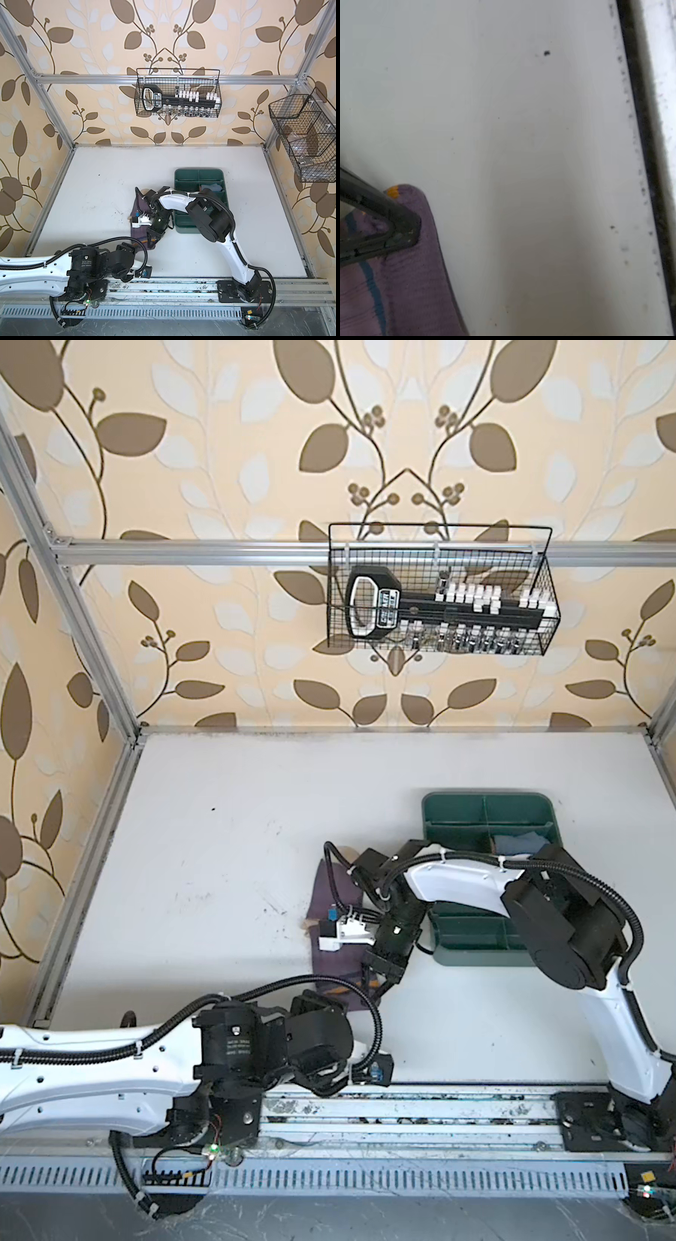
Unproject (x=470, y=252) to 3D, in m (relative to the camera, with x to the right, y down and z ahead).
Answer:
(-0.020, 0.041, 0.144)

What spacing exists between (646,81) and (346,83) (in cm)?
15.9

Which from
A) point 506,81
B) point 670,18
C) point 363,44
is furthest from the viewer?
point 363,44

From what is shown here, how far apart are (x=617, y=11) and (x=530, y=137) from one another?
0.050 m

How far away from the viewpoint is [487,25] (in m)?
0.135

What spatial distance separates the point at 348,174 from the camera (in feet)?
0.407

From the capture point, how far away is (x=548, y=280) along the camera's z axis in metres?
0.129

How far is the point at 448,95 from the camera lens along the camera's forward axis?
0.473 feet

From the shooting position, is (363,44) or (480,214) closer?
(480,214)

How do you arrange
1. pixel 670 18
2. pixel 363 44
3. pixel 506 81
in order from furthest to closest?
pixel 363 44 → pixel 506 81 → pixel 670 18

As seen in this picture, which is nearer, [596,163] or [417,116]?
[596,163]

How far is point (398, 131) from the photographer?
15.8 centimetres

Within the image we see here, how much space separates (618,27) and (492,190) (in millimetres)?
75

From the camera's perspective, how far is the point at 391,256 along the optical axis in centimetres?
15.2

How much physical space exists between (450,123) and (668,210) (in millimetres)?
97

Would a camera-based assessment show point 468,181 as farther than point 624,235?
Yes

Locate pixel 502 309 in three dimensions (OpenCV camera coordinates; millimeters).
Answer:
(-3, 65, 139)

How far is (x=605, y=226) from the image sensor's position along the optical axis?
0.394ft

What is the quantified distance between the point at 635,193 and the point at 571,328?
0.197 feet

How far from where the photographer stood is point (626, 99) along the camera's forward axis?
11.6cm

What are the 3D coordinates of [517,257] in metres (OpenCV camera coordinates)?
(0.004, 0.039, 0.134)

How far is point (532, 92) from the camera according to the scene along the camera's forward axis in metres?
0.129

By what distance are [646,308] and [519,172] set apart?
7.0 cm
